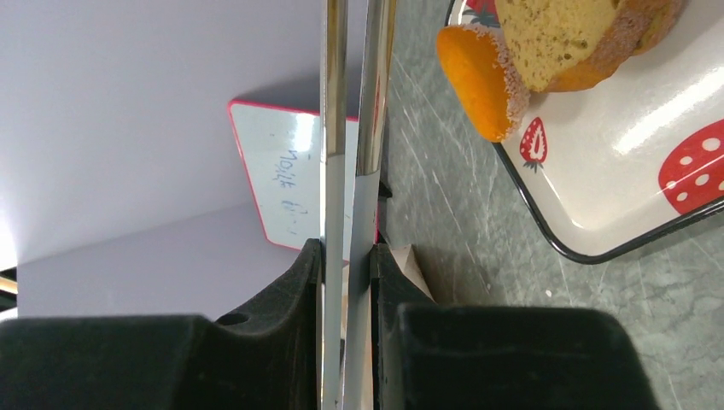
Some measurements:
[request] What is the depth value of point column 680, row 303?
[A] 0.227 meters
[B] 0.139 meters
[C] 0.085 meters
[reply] [A] 0.227 meters
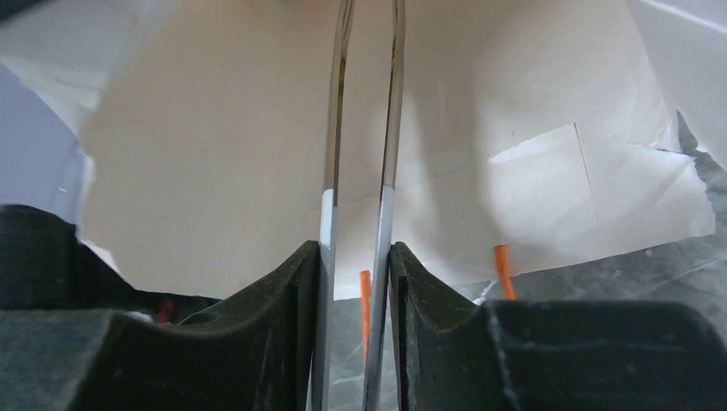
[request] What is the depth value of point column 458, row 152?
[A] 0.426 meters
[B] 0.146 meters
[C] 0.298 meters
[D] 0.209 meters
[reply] [D] 0.209 meters
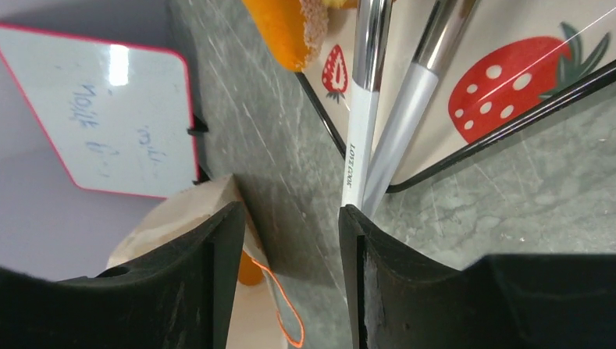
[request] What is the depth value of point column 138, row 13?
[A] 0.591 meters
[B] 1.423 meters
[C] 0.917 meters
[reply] [A] 0.591 meters
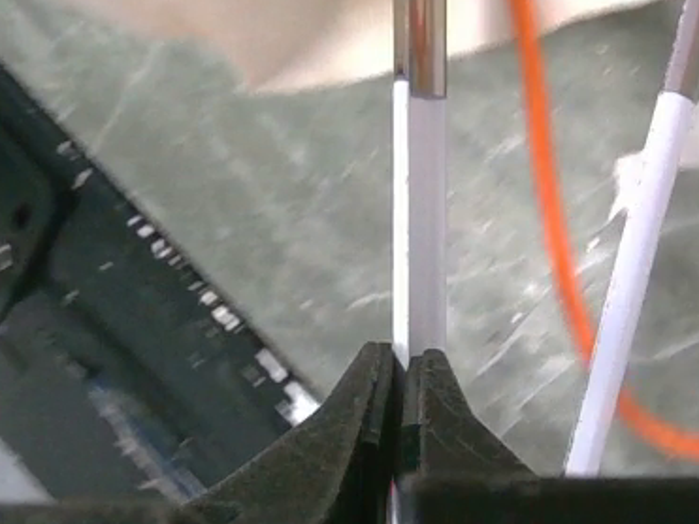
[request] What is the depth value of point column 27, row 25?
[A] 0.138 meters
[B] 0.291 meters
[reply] [B] 0.291 meters
